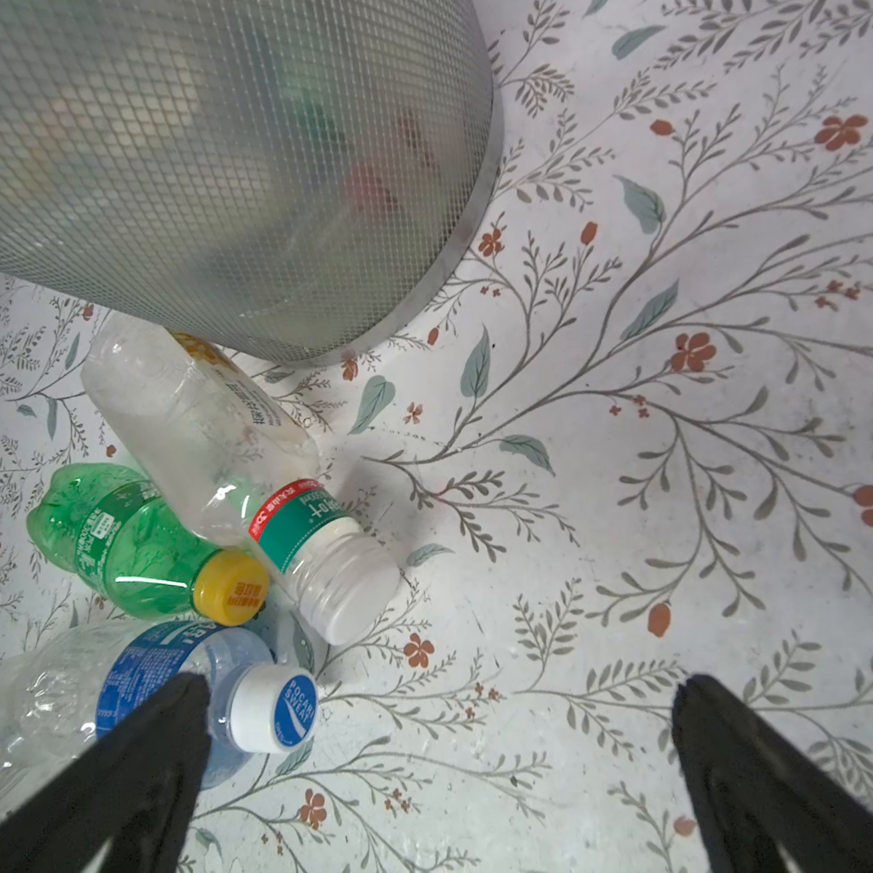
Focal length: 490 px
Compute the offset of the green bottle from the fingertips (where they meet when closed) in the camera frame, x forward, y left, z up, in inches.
(6.0, 6.7, 0.1)
